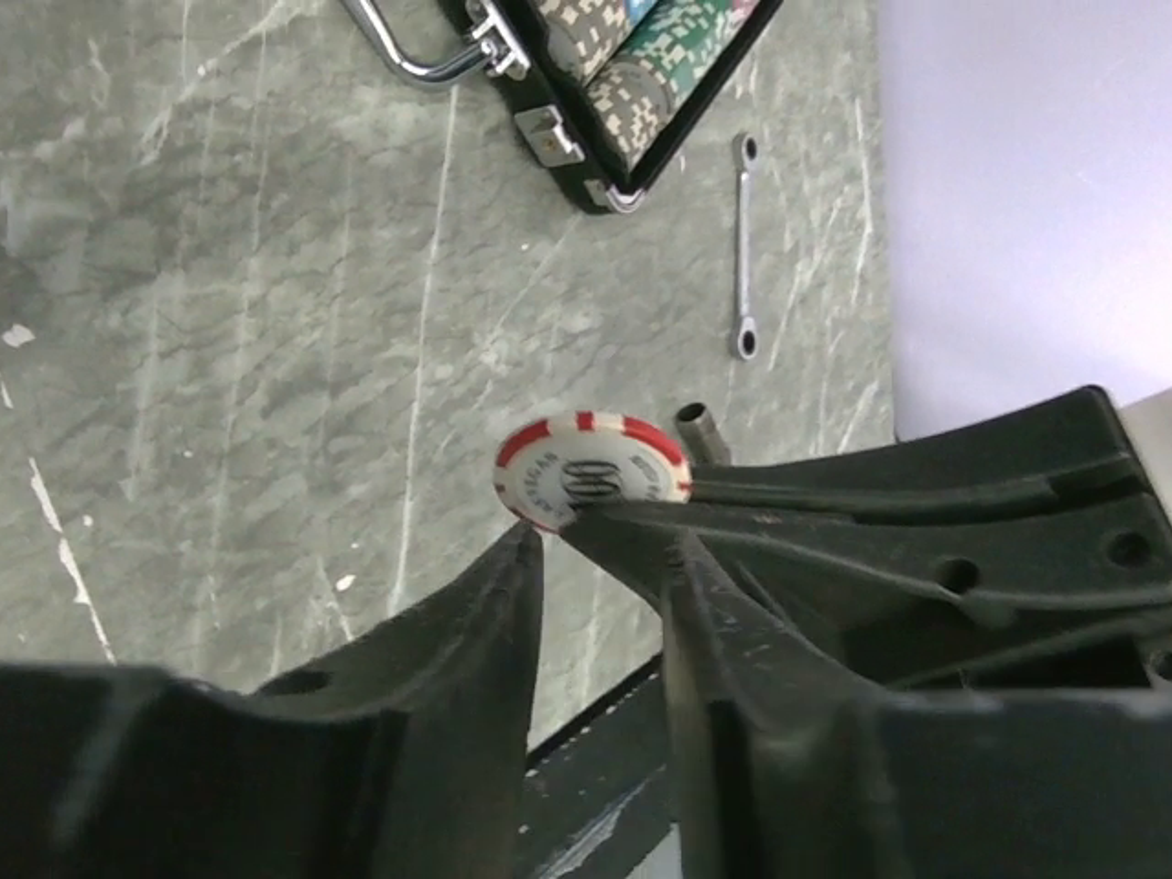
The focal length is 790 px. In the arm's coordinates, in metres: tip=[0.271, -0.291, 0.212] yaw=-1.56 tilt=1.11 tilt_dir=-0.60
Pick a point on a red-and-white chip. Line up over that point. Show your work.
Red-and-white chip: at (590, 473)
Where the gripper would land: (199, 467)
Offset right in the picture ≈ 0.004 m
Offset up in the picture ≈ 0.011 m
Picture right, in the arm's axes = (cos(yaw), sin(yaw)) = (cos(-1.56), sin(-1.56)) = (0.011, -1.000)
Picture up, in the arm's axes = (-sin(yaw), cos(yaw)) = (1.000, 0.011)
Move = offset right × picture right + offset up × picture up = 0.004 × (0.011, -1.000) + 0.011 × (1.000, 0.011) = (0.011, -0.004) m
Goal = tip + move = (0.271, -0.291) + (0.011, -0.004) = (0.282, -0.295) m
Length of the move = √(0.011² + (-0.004)²) = 0.012 m
Lined up to begin with (within 0.02 m)? 0.012 < 0.02, so yes
